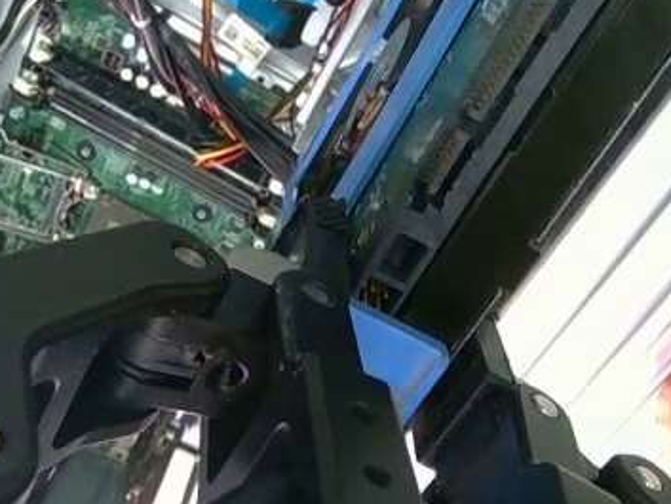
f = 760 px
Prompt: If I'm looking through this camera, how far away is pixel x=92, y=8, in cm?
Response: 41.4 cm

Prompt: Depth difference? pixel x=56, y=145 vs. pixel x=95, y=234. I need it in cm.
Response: 34.0 cm

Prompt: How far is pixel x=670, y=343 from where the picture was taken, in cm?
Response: 48.9 cm

